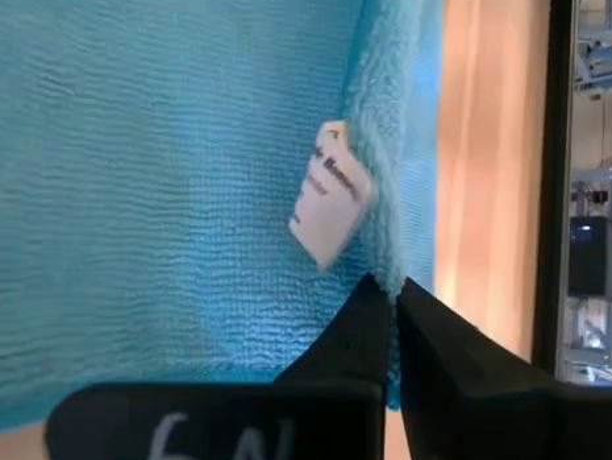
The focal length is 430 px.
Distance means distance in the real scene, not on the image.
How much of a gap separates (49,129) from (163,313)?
0.055 m

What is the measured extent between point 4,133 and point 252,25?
83 mm

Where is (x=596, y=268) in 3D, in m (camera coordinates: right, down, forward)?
(1.518, 0.200, 2.115)

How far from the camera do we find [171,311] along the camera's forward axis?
126 millimetres

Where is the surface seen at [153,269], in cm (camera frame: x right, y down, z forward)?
(-4.2, 1.1, 12.2)

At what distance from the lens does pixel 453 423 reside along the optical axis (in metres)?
0.057

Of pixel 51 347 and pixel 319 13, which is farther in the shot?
pixel 319 13

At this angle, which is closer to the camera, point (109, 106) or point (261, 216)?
point (109, 106)

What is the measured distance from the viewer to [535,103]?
0.361 metres

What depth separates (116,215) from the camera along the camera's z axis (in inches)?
4.54

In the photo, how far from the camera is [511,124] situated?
320mm

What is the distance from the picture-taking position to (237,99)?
0.142 meters

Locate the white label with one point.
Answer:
(328, 193)

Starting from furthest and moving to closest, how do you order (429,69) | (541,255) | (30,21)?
(541,255), (429,69), (30,21)

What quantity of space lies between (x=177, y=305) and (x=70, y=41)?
0.073 m

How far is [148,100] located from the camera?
12.1 cm

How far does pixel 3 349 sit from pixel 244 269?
0.215 feet

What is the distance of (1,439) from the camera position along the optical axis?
9.8 cm
